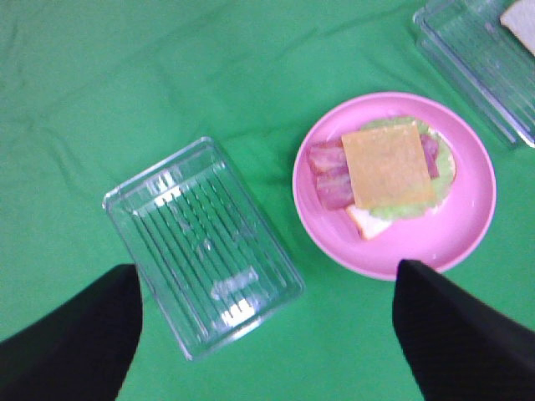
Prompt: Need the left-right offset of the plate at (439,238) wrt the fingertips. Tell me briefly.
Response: 0.191 meters to the right, more or less.

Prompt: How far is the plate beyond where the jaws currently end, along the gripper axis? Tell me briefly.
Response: Around 0.292 meters forward.

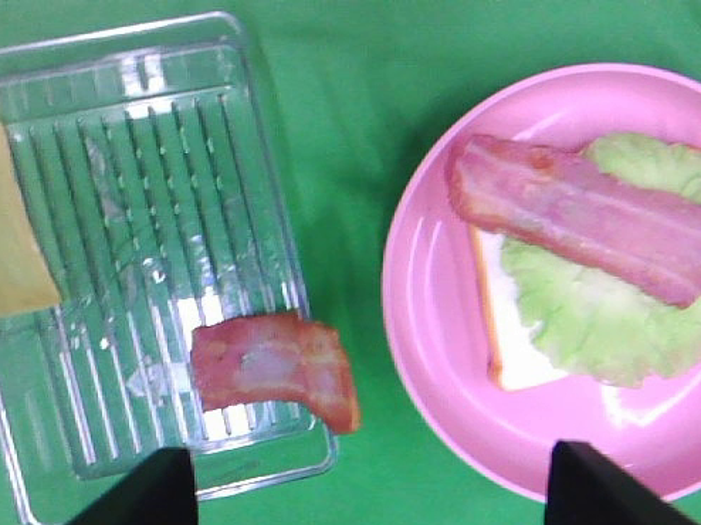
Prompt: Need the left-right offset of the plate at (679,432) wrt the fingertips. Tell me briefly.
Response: 0.158 meters to the right, more or less.

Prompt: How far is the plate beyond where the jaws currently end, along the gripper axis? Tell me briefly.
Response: Around 0.204 meters forward.

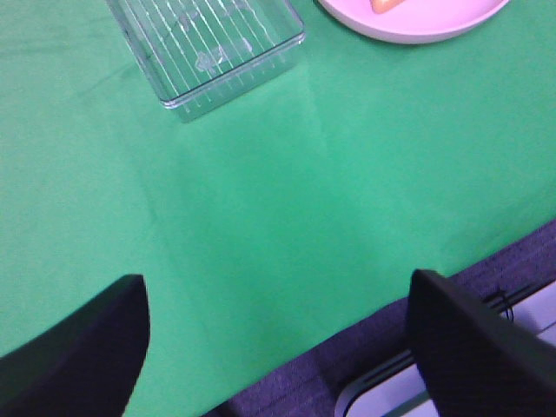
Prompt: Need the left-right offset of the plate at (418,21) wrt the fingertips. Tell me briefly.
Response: 0.136 meters to the right, more or less.

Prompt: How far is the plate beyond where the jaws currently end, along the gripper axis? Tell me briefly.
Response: Around 0.324 meters forward.

